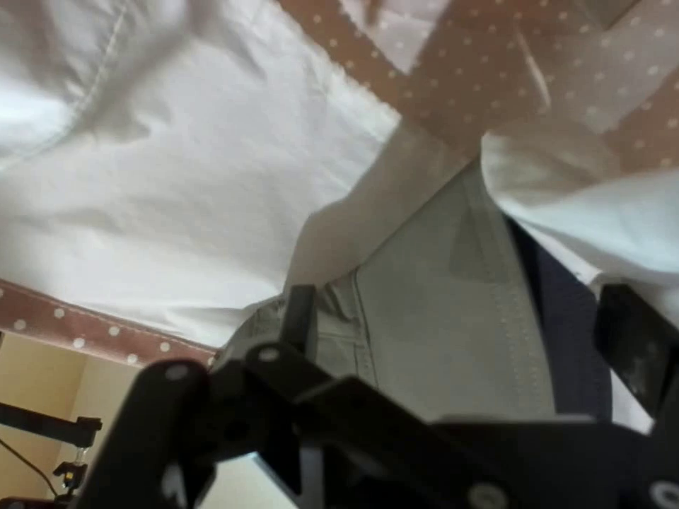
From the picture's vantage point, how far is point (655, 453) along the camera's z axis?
0.249ft

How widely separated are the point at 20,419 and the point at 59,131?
0.571m

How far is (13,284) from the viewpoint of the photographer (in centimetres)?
22.8

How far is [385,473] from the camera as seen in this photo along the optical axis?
77 millimetres

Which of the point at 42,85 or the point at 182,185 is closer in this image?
the point at 42,85

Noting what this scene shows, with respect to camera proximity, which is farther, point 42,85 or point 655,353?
point 42,85

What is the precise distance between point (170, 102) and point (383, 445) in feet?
0.665

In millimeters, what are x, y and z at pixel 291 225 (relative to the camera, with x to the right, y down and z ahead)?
(-25, -15, 270)

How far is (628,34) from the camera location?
0.857ft

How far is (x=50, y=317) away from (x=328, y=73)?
17.8cm

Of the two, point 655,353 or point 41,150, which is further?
point 41,150

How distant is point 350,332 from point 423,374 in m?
0.036

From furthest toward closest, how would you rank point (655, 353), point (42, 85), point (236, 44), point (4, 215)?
point (236, 44) → point (4, 215) → point (42, 85) → point (655, 353)

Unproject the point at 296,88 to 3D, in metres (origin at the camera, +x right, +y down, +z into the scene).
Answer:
(-0.022, -0.085, 0.267)

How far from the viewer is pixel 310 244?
0.270m

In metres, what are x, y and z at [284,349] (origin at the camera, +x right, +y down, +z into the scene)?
(-0.012, 0.022, 0.118)

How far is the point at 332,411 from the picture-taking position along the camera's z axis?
0.293ft

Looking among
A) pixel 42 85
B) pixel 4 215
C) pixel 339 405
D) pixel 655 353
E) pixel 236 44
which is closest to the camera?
pixel 339 405

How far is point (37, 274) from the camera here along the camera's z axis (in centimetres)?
22.7

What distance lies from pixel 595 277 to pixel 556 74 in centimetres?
16.3

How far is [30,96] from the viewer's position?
182 millimetres

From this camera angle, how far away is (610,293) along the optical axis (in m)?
0.149

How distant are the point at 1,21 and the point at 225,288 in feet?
0.453
